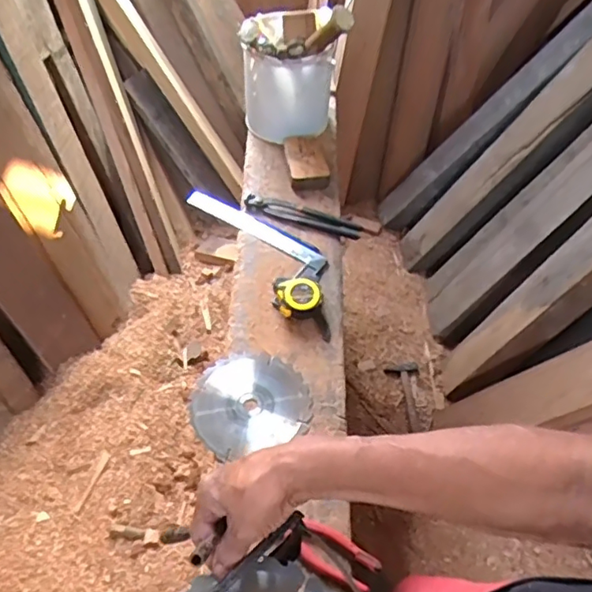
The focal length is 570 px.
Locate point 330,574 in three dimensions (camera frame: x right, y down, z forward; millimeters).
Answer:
(40, 323, 664)

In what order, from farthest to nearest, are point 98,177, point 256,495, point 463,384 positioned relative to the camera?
point 463,384, point 98,177, point 256,495

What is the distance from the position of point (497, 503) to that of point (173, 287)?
3.571 feet

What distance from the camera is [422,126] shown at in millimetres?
1524

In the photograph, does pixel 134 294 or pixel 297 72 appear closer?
pixel 297 72

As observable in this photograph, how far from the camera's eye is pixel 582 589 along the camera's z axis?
535mm

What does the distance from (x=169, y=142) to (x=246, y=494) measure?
1.207 meters

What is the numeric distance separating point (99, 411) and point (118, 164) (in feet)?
1.882

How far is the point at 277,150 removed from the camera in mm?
1090

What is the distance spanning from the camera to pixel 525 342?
1.261 meters

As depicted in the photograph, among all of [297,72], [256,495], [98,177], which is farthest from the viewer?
[98,177]

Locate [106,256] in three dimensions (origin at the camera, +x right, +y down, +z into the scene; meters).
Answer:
(-0.410, -0.087, 1.242)

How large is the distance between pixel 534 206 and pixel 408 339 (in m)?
0.469

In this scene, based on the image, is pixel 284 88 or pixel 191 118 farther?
pixel 191 118

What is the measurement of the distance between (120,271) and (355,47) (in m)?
0.777

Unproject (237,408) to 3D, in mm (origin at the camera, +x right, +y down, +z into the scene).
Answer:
(-80, 155, 789)

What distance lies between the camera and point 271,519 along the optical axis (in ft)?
1.518

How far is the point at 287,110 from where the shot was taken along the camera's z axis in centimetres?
107.9

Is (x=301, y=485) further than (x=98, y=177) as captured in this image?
No

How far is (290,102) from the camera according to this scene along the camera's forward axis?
3.485 feet

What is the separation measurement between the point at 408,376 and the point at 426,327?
0.162 meters

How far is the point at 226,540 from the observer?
47.7 centimetres

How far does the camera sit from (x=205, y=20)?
143.9 cm
